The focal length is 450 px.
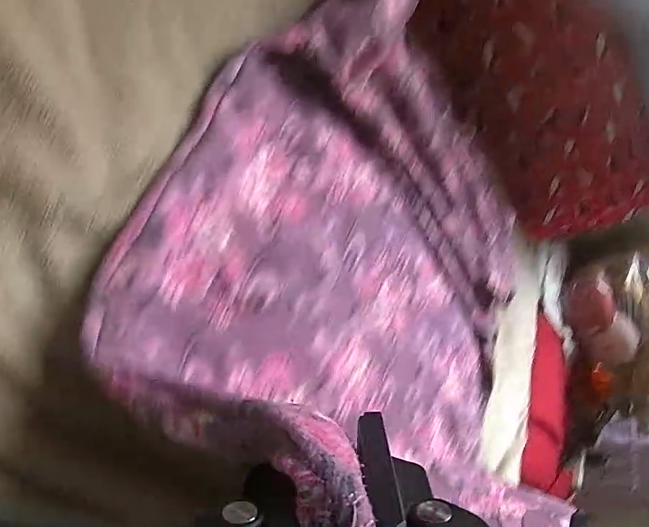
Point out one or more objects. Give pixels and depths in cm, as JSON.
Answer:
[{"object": "red leaf-print pillow", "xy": [510, 25], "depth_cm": 52.8}, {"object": "pink patterned garment", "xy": [300, 242], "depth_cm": 27.7}]

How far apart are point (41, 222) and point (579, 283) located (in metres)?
1.141

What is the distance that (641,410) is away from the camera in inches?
36.62

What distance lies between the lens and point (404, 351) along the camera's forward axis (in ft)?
1.190

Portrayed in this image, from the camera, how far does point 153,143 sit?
0.678 feet

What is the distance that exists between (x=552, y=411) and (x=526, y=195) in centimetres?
48.4

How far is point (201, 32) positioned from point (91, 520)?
10.58 inches

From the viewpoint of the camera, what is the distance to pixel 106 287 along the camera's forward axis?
173mm

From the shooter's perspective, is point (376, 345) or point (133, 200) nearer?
point (133, 200)

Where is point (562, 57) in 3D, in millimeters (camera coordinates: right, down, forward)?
(344, -315, 539)

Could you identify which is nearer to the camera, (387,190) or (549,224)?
(387,190)

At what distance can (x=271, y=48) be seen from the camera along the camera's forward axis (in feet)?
0.912

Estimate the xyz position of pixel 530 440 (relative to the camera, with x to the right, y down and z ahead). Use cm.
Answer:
(38.2, 32.1, 71.1)

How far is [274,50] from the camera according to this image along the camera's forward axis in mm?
279

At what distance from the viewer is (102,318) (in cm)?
16.8

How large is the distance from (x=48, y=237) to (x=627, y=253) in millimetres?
1333

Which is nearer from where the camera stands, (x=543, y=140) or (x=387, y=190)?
(x=387, y=190)

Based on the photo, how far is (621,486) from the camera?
123.4 cm
